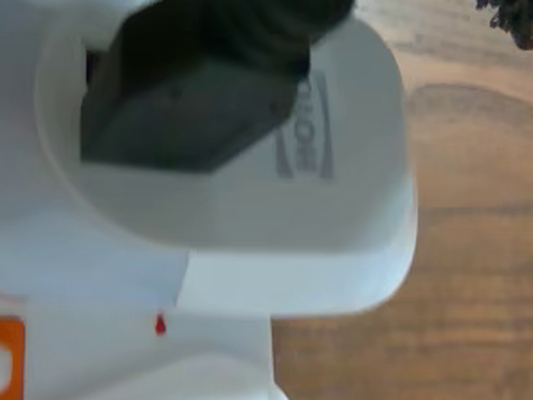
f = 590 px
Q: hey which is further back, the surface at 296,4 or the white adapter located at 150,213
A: the white adapter located at 150,213
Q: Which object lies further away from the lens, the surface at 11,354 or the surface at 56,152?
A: the surface at 11,354
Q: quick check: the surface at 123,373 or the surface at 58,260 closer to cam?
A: the surface at 58,260
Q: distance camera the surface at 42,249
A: about 6.9 cm
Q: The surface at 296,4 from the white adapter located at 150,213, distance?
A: about 3.7 cm
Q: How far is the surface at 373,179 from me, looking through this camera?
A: about 8.3 cm
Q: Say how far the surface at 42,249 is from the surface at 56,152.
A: about 1.2 cm
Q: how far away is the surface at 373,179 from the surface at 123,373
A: about 5.0 cm
